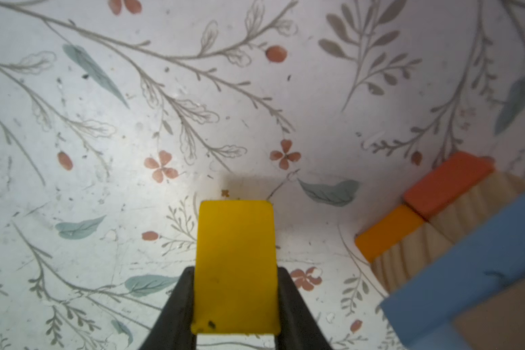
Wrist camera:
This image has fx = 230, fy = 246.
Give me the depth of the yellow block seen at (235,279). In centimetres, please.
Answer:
about 7.9 cm
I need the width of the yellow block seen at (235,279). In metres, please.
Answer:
about 0.029 m
